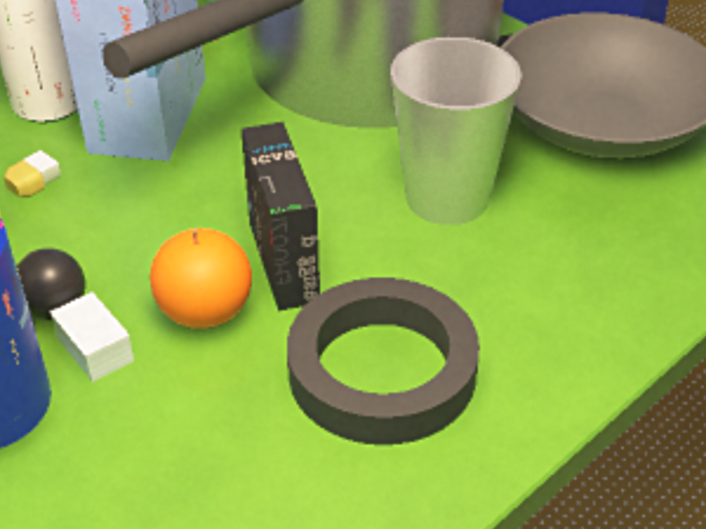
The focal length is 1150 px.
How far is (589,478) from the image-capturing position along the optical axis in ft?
5.673

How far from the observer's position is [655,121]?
0.843 m

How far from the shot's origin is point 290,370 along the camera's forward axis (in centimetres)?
64.2

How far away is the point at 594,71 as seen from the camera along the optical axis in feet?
2.893

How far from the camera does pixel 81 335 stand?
2.167 ft

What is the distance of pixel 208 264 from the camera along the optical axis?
660mm

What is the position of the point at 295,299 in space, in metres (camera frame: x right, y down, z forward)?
(-0.035, 0.022, 0.701)

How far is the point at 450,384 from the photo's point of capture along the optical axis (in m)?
0.628

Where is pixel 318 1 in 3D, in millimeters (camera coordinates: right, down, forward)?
(-23, -177, 781)

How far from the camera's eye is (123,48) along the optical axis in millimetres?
658

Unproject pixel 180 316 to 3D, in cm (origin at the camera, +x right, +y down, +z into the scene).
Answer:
(-10.0, 3.0, 66.9)

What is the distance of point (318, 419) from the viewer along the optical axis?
63.4 cm
